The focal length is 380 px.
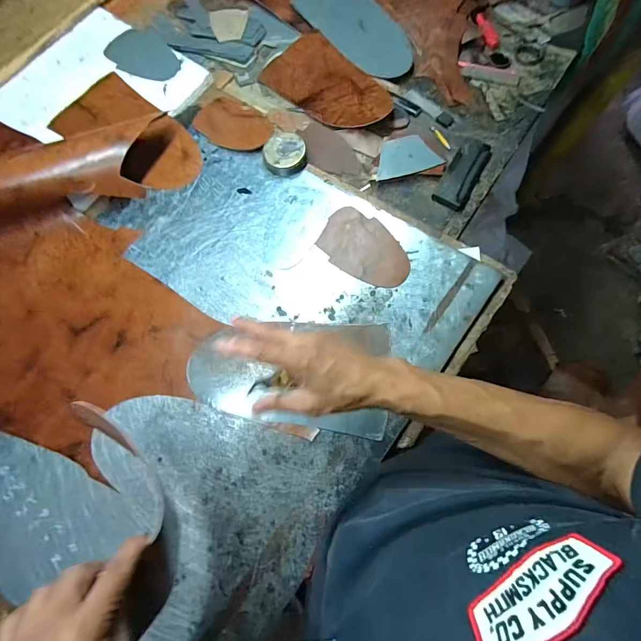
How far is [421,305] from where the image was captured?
0.573m

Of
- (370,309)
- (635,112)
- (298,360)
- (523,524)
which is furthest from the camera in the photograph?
(635,112)

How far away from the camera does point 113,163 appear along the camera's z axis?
22.85 inches

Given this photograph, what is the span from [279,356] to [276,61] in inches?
28.61

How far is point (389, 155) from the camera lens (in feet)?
2.208

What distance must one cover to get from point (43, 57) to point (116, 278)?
516 millimetres

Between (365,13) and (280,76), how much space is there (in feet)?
0.783

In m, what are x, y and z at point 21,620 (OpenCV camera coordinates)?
(-0.205, 0.205, 0.258)

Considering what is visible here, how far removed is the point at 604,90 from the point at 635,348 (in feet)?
3.068

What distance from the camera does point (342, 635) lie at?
0.288 metres

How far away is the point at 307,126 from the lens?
2.381 ft

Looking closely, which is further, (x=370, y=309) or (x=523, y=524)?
(x=370, y=309)

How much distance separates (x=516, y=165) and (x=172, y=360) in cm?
117.8

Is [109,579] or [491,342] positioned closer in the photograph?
[109,579]

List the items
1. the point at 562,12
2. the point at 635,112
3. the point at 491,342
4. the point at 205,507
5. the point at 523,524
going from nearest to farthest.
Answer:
the point at 523,524, the point at 205,507, the point at 562,12, the point at 491,342, the point at 635,112

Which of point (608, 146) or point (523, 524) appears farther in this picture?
point (608, 146)

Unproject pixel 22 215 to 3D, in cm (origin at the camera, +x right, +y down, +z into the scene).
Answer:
(-51.3, -18.1, 64.9)

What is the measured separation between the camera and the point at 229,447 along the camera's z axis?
20.85 inches

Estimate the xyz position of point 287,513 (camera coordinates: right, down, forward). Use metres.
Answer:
(-0.043, 0.255, 0.498)

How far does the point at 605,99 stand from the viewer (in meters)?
1.083

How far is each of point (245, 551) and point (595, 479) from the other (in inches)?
15.90

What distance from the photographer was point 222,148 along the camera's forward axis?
70.3cm

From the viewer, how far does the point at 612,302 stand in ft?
4.789
